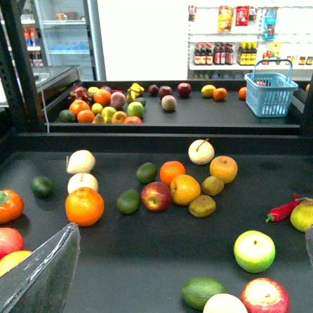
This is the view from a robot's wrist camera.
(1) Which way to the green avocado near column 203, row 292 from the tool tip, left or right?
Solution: Right.
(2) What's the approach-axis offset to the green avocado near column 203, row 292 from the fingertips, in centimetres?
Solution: 24.8 centimetres.
